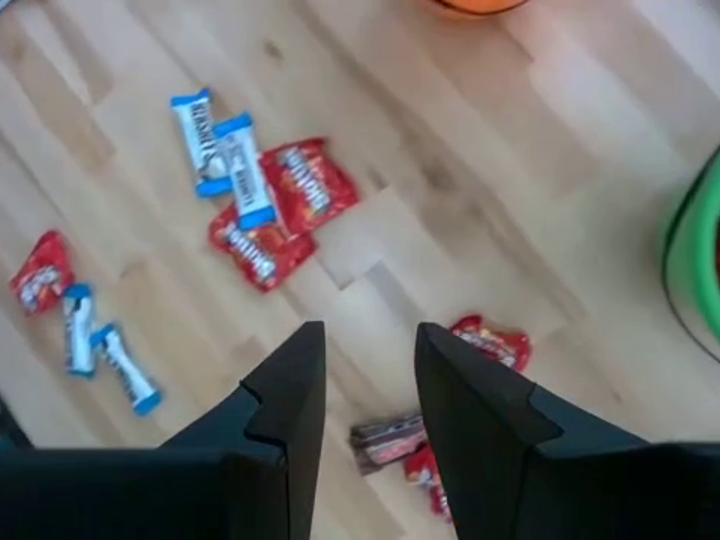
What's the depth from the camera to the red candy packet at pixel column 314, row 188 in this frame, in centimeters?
Around 40.1 cm.
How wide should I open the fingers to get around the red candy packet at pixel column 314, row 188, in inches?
Approximately 2.3 in.
